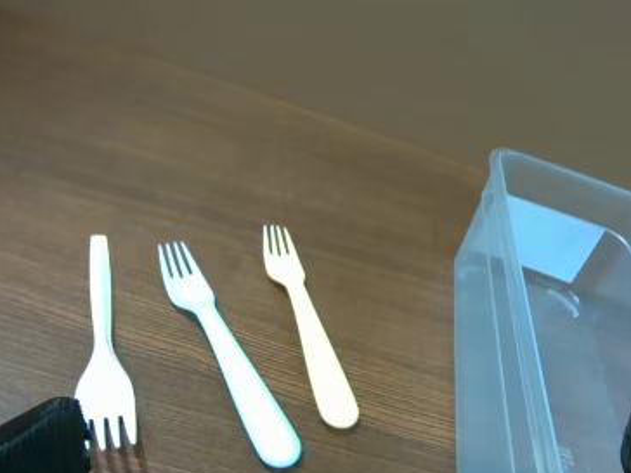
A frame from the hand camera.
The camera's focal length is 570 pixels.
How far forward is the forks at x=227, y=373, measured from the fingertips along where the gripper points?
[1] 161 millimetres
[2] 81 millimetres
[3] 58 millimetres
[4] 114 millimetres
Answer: 1
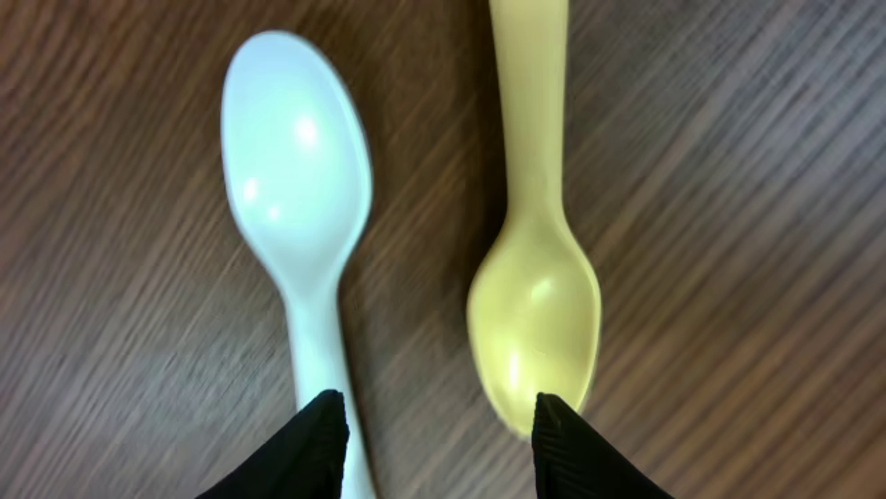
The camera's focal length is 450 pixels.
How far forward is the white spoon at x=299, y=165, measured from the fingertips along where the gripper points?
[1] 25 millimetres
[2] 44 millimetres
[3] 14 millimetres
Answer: 1
